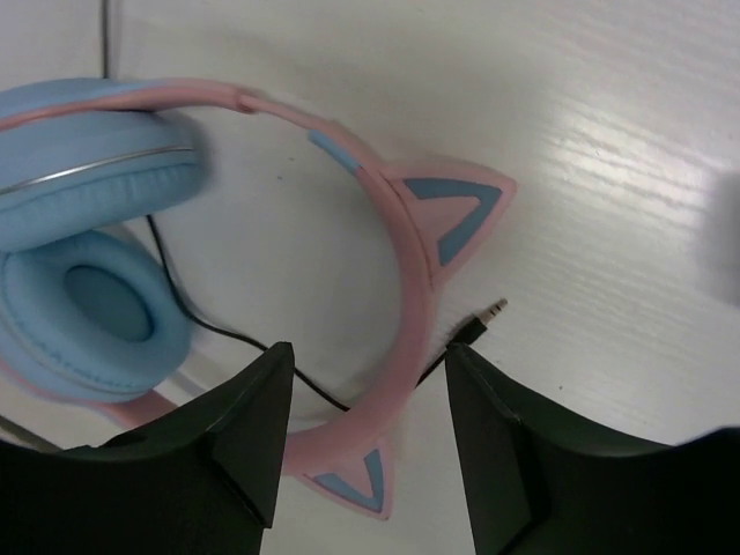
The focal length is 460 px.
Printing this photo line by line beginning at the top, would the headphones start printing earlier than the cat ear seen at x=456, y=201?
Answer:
no
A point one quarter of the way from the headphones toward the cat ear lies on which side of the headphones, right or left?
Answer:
right
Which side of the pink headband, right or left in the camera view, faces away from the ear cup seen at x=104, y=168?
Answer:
right
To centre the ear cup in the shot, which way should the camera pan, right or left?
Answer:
left
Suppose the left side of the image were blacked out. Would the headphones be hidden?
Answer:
yes
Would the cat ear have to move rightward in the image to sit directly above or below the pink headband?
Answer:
no
